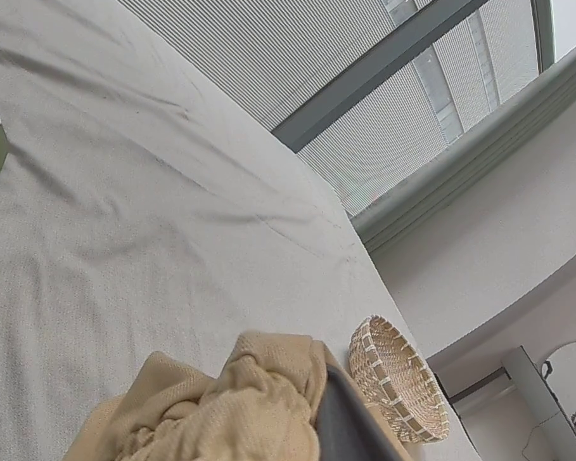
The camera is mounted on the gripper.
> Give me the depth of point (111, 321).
Somewhere near 11 in.
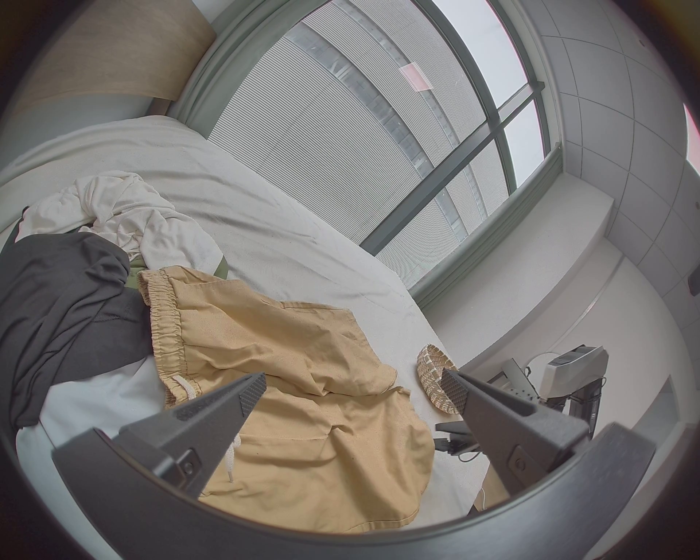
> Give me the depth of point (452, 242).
Somewhere near 66 in.
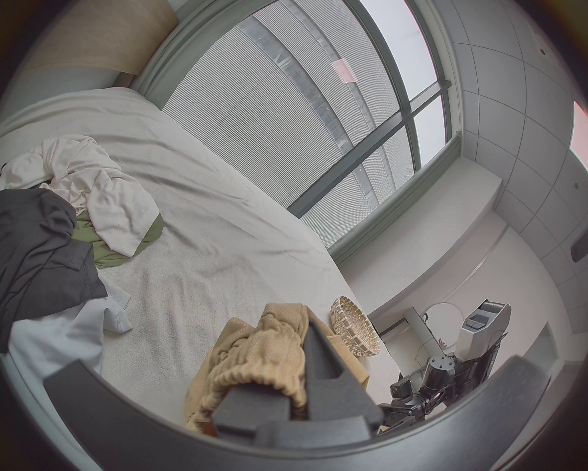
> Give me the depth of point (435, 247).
Somewhere near 58 in.
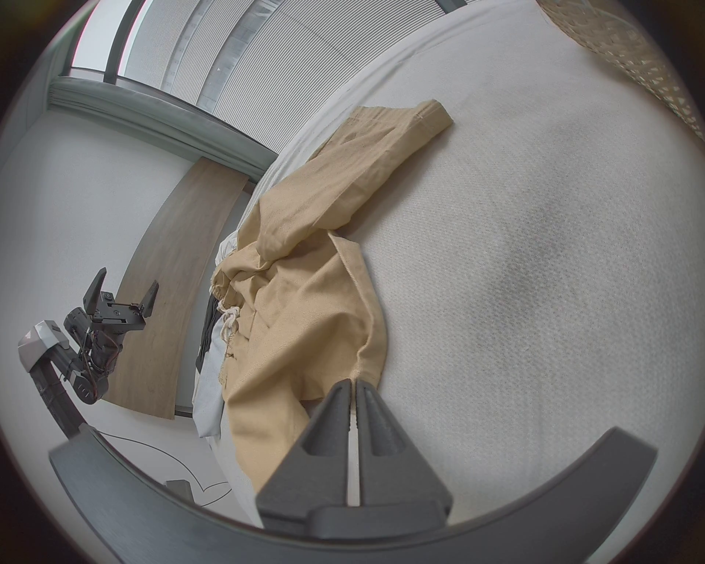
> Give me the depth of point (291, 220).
Somewhere near 6 in.
